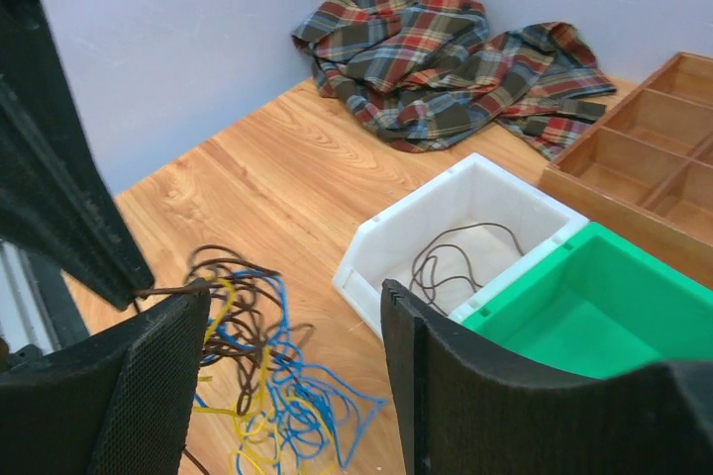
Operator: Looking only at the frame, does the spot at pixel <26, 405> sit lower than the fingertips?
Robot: Yes.
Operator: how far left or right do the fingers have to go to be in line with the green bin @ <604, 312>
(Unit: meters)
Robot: That's 0.255 m right.
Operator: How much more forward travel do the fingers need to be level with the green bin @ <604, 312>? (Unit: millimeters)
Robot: It's 103 mm.
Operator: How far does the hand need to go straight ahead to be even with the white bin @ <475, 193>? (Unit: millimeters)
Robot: Roughly 224 mm ahead of the tips.
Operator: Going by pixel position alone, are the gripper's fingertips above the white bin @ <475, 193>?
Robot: No.
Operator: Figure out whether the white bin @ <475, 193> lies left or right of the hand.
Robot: I'd say right.
